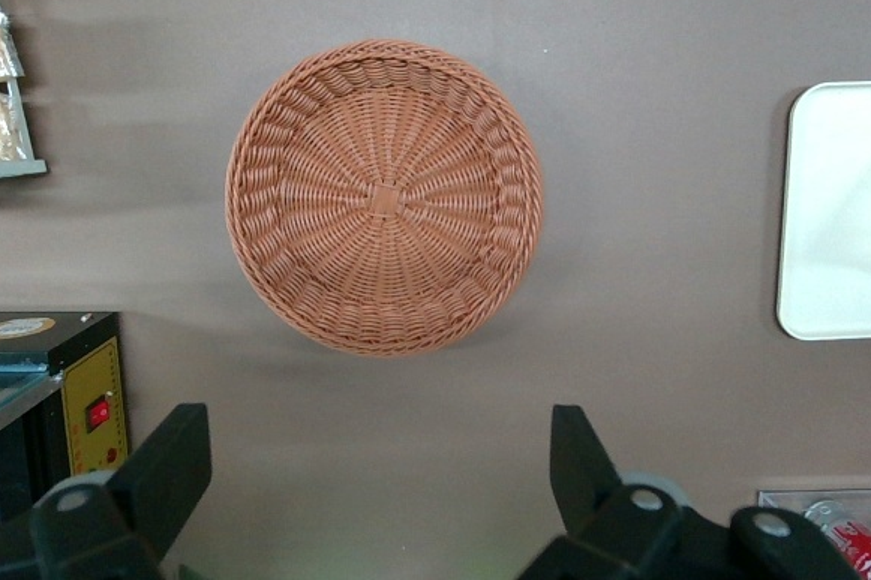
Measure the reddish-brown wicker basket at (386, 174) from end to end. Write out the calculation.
Real size ≈ 28.8 cm
Endpoints: (383, 41), (383, 354)
Apparent size = 354 - 41 = 313 px
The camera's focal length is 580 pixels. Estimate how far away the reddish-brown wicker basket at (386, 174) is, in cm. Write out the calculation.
Depth = focal length × real size / apparent size = 580 × 28.8 / 313 = 53.4 cm
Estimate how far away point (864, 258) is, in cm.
59.9
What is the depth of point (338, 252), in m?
0.588
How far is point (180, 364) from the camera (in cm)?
61.2
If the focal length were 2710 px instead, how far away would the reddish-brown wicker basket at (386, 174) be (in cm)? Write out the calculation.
Depth = focal length × real size / apparent size = 2710 × 28.8 / 313 = 249.4 cm
